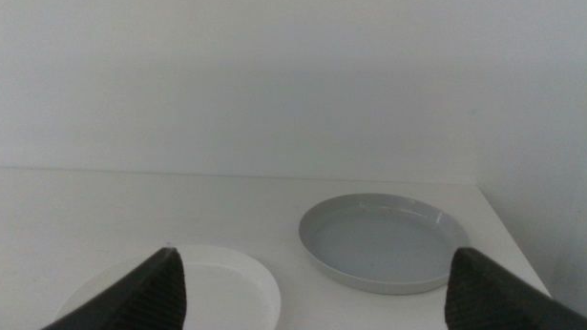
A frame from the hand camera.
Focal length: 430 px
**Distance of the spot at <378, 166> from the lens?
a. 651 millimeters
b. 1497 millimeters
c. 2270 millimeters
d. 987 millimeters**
a.

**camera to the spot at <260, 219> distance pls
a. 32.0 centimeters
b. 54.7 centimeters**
b.

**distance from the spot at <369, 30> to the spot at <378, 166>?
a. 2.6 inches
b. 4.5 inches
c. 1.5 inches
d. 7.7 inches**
d.

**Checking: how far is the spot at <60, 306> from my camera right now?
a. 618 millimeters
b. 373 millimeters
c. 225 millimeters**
b.

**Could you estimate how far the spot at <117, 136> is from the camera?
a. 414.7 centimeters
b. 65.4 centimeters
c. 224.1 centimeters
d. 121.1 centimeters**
b.

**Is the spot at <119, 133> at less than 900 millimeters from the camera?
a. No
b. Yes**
b.

